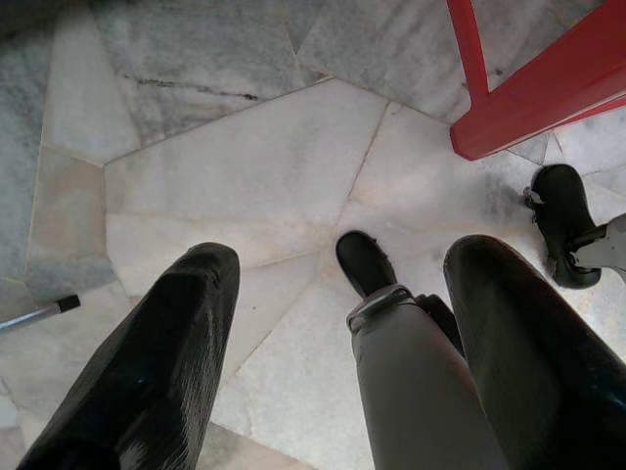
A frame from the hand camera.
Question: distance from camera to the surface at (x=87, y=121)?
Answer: About 67.0 cm.

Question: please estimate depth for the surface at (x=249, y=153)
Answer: About 65.2 cm.

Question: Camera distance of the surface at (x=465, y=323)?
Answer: About 9.3 cm.

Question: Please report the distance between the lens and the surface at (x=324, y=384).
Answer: About 69.5 cm.

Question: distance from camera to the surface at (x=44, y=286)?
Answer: About 71.7 cm.

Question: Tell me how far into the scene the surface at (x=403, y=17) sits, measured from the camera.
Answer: About 60.6 cm.

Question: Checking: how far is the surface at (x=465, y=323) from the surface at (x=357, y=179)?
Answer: About 56.3 cm.

